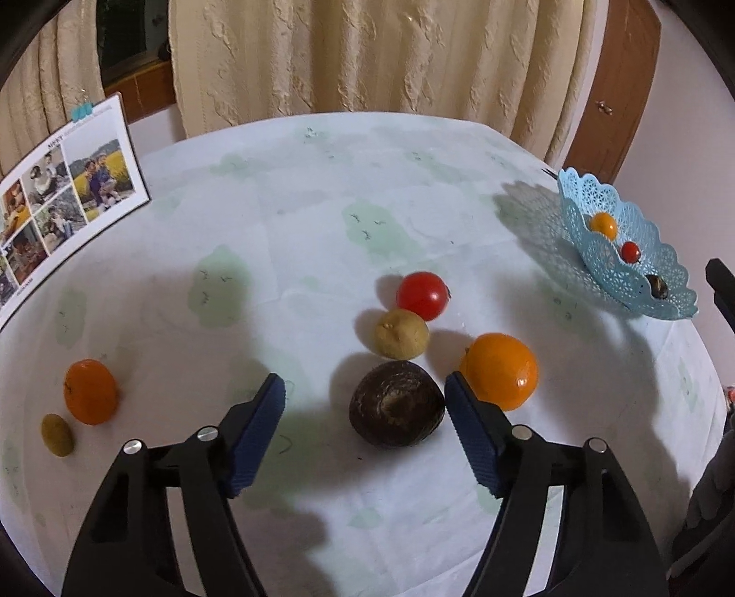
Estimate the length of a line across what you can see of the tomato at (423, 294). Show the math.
Real size ≈ 2.8 cm
Edges: (401, 283), (446, 305)
Apparent size = √((446 - 401)² + (305 - 283)²) = 50 px
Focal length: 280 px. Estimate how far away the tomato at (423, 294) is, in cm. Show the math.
Depth = focal length × real size / apparent size = 280 × 2.8 / 50 = 15.7 cm
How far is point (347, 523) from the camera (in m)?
0.095
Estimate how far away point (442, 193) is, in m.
0.255
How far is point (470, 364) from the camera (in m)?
0.125
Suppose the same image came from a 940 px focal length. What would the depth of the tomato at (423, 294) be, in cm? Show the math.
Depth = focal length × real size / apparent size = 940 × 2.8 / 50 = 52.6 cm
